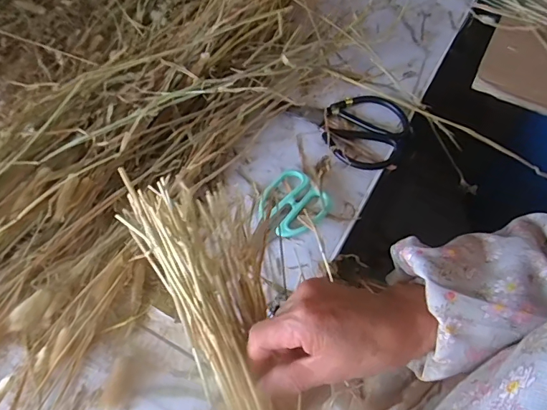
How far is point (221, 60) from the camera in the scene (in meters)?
0.549

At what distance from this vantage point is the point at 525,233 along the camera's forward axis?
1.118 ft

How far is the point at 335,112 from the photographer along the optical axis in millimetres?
560

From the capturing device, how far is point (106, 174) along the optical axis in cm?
46.4

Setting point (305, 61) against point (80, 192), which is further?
point (305, 61)

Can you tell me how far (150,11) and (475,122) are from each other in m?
0.501

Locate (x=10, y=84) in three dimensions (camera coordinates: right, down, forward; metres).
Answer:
(-0.347, -0.160, 0.589)

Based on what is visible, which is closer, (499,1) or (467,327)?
(467,327)

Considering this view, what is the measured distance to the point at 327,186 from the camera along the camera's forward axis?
513 millimetres

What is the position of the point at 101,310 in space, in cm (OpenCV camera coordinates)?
(-16.9, 10.3, 43.5)

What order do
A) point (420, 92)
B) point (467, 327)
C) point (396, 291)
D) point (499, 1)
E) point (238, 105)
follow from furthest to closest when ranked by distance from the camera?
1. point (499, 1)
2. point (420, 92)
3. point (238, 105)
4. point (396, 291)
5. point (467, 327)

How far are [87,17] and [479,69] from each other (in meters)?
0.569

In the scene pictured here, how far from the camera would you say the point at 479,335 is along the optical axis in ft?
0.943

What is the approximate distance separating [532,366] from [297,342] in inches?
5.54

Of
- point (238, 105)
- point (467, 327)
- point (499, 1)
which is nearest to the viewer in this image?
point (467, 327)

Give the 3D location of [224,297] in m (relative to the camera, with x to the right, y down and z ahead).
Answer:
(-0.037, 0.072, 0.336)

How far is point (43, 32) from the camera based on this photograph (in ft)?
2.061

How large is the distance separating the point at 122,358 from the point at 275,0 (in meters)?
0.481

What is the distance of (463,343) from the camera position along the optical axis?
0.287m

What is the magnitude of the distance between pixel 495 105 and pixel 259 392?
50.5 centimetres

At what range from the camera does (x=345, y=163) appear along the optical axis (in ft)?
1.725

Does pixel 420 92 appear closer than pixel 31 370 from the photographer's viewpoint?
No

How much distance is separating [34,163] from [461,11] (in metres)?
0.642
